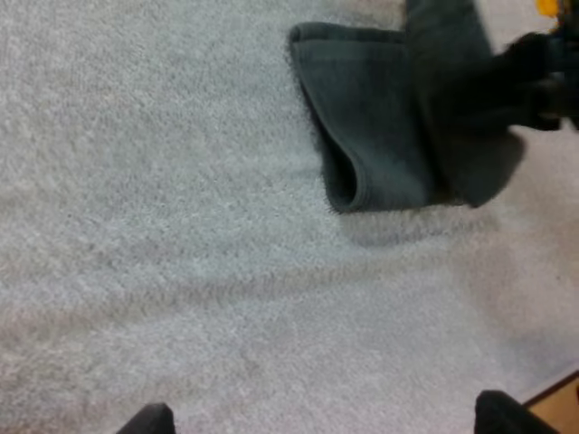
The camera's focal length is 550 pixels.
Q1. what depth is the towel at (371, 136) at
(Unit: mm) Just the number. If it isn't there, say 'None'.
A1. 388

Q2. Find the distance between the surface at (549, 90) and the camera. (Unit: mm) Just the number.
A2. 310

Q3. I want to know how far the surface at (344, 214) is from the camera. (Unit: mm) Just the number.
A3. 365

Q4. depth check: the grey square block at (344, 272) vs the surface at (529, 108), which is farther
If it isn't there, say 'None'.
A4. None

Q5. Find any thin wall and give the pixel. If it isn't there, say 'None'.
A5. None

